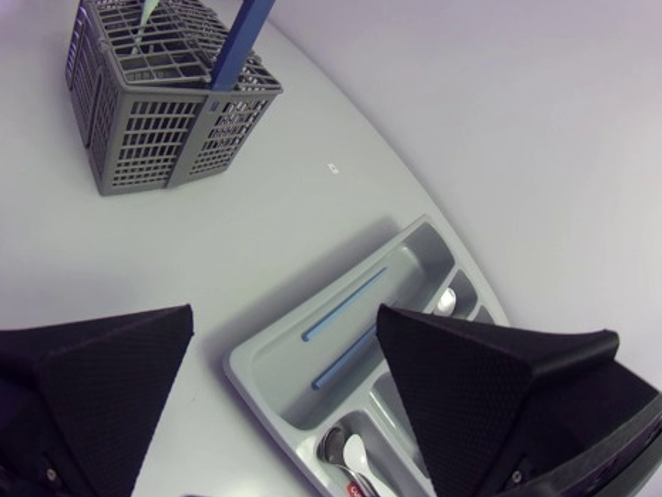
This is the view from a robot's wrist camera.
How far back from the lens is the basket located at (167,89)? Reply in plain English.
The scene depth at the basket located at (167,89) is 6.6 inches.
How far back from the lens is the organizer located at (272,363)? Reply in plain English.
The scene depth at the organizer located at (272,363) is 9.9 inches.
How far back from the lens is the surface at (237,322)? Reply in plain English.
The scene depth at the surface at (237,322) is 10.0 inches.
